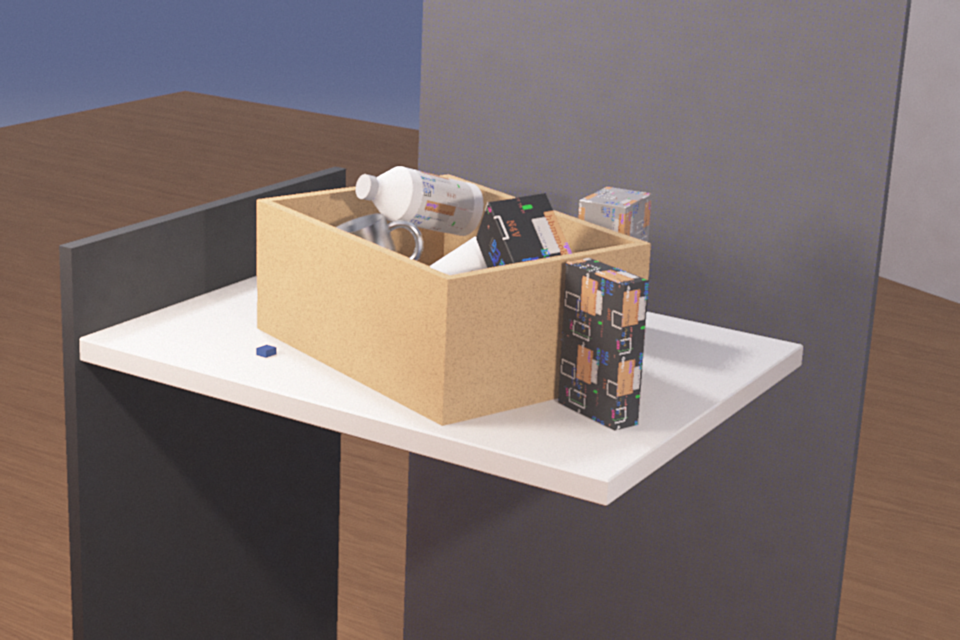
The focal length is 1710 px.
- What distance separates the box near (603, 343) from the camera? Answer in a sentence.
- The picture puts the box near (603, 343) at a depth of 1.90 meters.
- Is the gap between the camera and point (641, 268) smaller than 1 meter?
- nope
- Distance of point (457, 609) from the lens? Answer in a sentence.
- The camera is separated from point (457, 609) by 2.95 meters.
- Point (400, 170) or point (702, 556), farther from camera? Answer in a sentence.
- Of the pair point (400, 170) and point (702, 556), the one farther out is point (702, 556).
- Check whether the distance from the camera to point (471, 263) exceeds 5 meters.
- nope
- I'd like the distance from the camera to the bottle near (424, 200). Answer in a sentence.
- Looking through the camera, the bottle near (424, 200) is about 2.13 meters away.
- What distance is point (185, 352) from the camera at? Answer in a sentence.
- The distance between the lens and point (185, 352) is 2.10 meters.
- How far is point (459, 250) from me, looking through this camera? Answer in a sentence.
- In camera coordinates, point (459, 250) has a depth of 2.07 meters.
